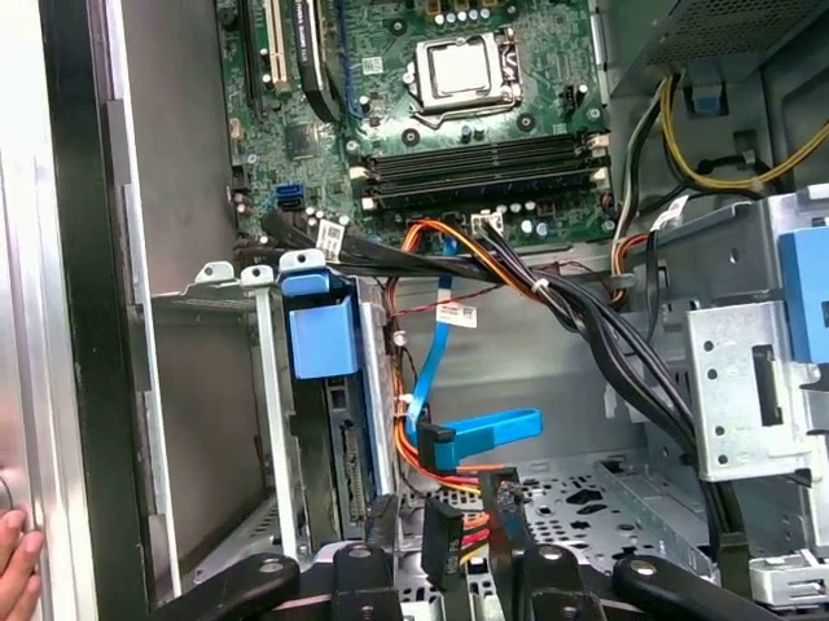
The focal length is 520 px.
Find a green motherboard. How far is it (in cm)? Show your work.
Position in the image: (454, 110)
Opposite edges: (229, 124), (606, 124)
Span in pixels = 606 - 229 = 377 px
Actual span ~ 24.4 cm
Depth = focal length * actual span / span in pixels = 520 * 24.4 / 377 = 33.7 cm
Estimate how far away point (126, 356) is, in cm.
18.2
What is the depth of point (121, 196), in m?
0.18
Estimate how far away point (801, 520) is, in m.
0.18
